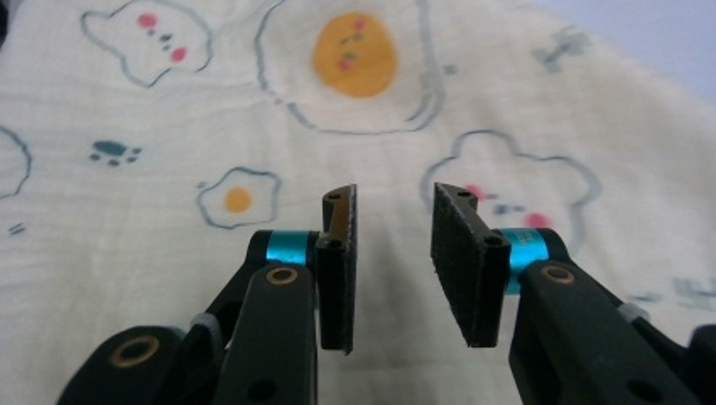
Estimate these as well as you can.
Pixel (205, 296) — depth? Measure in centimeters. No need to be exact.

It's 12 centimeters away.

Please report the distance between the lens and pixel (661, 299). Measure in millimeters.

111 millimeters from the camera.

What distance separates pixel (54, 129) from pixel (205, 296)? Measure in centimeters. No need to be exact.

The distance is about 11 centimeters.

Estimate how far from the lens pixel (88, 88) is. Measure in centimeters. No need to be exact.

Depth: 17 centimeters.

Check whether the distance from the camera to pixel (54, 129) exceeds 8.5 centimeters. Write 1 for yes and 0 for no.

1

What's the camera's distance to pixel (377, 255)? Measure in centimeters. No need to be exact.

I'd say 12 centimeters.

